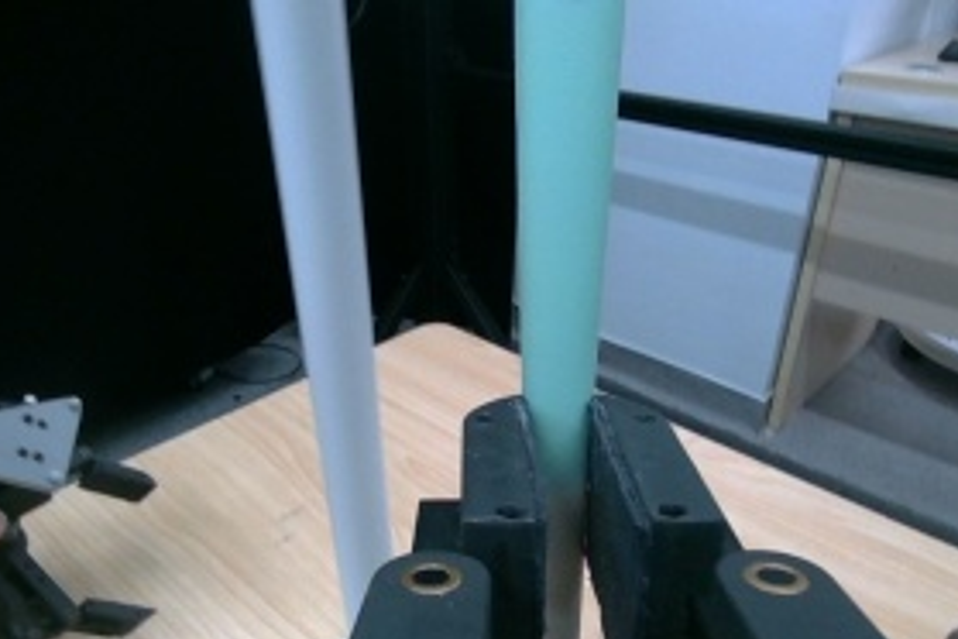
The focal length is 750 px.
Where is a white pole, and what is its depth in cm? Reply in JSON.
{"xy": [321, 146], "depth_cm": 16.0}
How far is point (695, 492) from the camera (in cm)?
8.0
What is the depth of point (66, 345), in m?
1.404
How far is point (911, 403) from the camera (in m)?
1.634
